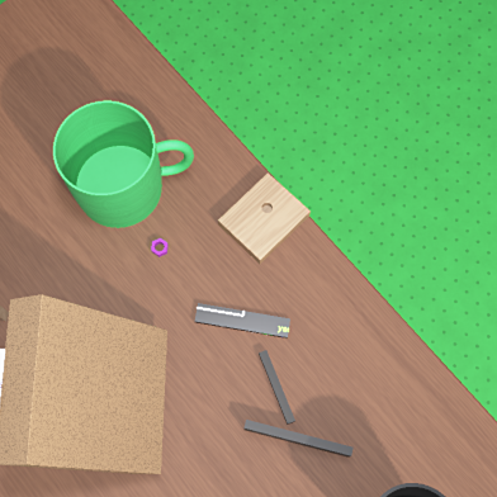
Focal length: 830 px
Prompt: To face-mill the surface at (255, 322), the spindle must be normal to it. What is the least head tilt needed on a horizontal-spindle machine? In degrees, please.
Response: 90°

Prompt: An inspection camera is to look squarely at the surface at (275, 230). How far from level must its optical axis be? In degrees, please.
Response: 90°

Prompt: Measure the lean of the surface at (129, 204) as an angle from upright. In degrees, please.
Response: 1°

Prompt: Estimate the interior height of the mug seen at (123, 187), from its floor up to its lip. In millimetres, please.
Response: 98 mm

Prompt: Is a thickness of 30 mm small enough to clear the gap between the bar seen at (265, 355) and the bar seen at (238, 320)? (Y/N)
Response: N

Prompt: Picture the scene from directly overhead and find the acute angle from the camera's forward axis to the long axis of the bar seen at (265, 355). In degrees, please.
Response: 24°

